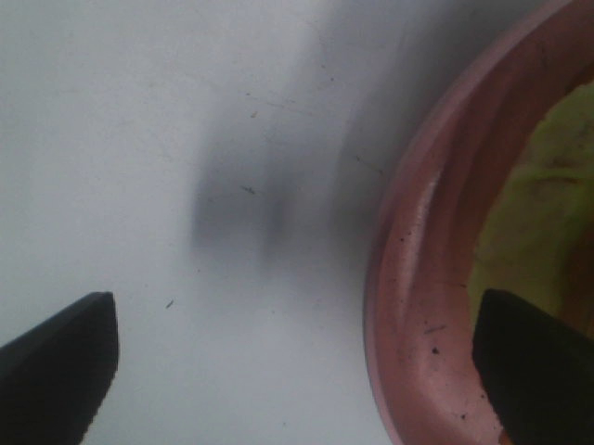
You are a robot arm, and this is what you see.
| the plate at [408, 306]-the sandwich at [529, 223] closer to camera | sandwich |
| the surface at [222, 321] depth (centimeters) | 17.8 |
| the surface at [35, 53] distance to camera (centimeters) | 14.9 |
